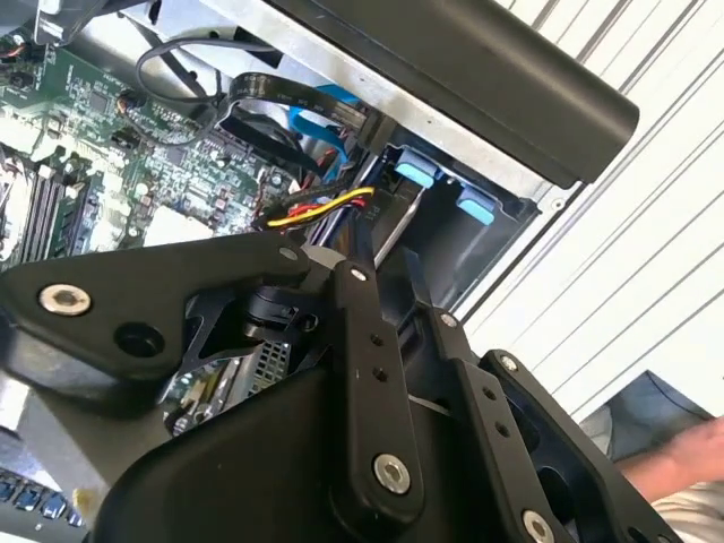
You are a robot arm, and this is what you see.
- For the log: distance between the spot at 605,113 and the spot at 615,218 in centimetres?
- 24 centimetres
- Check whether the spot at 421,430 lies at a greater depth than the spot at 615,218. Reply YES or NO.
- NO
- 8.8 centimetres: is the spot at 605,113 farther than that from the camera? Reply YES or NO.
- YES
- Any idea how far the spot at 28,141 is from the spot at 640,24 in centimetres?
- 44 centimetres
- Depth of the spot at 28,141 from the viewer in centimetres?
- 32 centimetres
